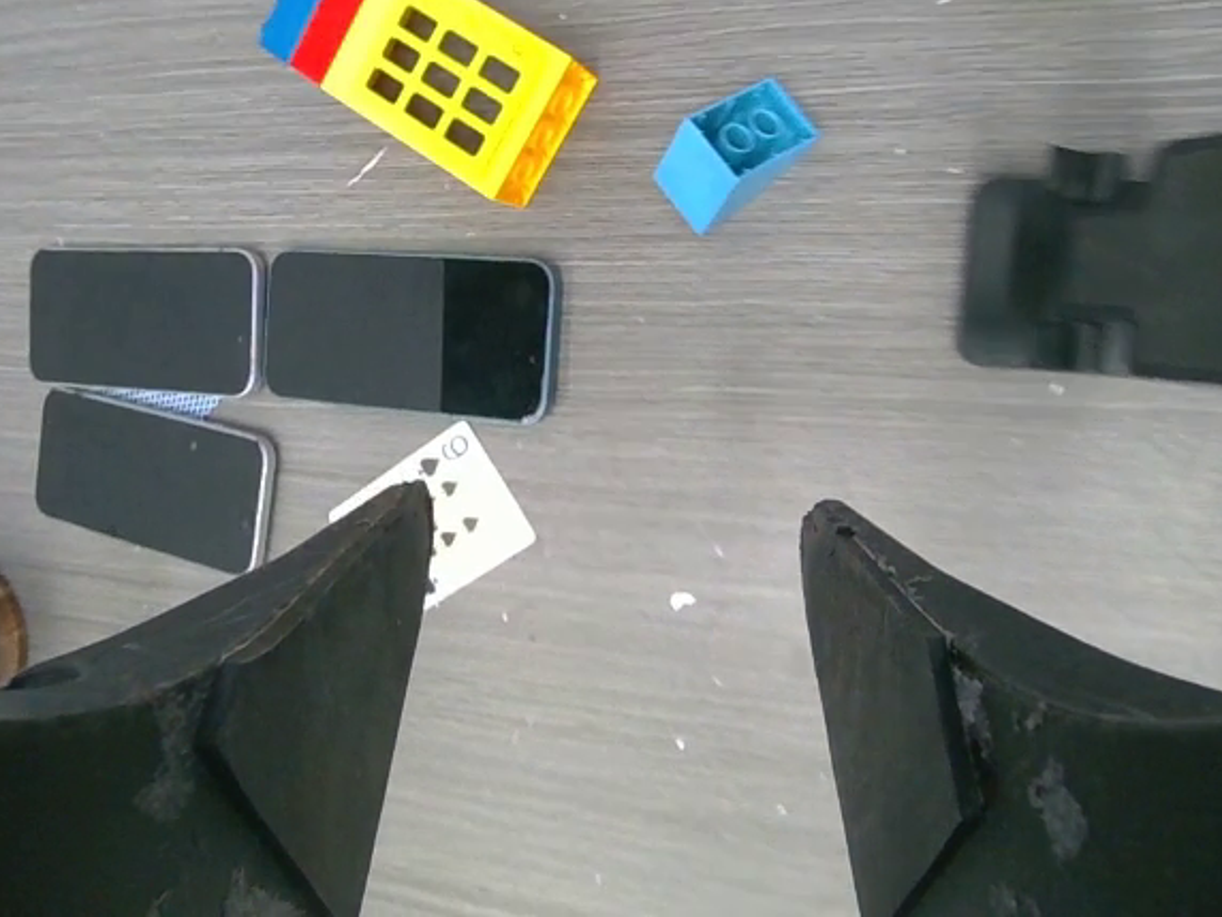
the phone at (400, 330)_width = 6.9 cm
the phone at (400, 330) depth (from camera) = 41.6 cm
